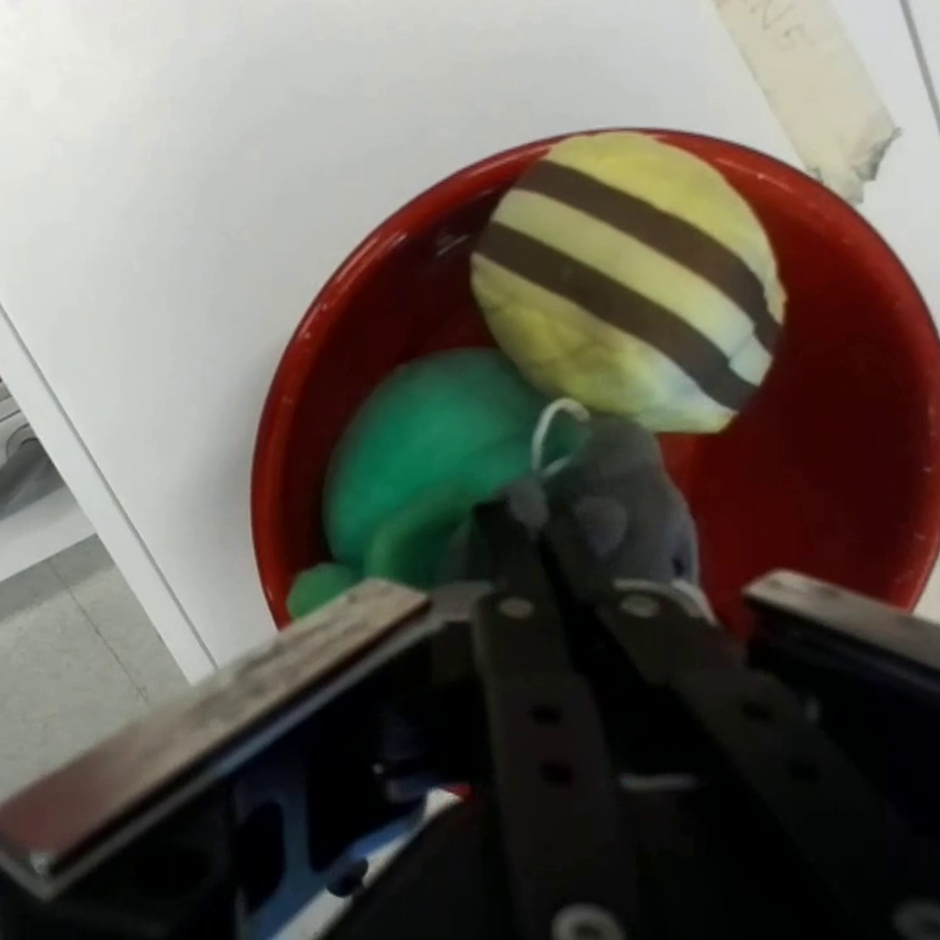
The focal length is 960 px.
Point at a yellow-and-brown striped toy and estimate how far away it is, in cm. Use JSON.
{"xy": [626, 281], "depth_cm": 16.4}
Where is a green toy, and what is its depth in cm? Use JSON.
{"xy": [430, 443], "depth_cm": 20.6}
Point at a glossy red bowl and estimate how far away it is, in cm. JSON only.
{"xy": [855, 483], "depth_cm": 23.3}
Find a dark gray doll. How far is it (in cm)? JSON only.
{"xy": [644, 503], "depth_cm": 18.1}
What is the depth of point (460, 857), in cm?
8.7
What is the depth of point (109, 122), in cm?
23.8
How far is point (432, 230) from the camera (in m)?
0.204
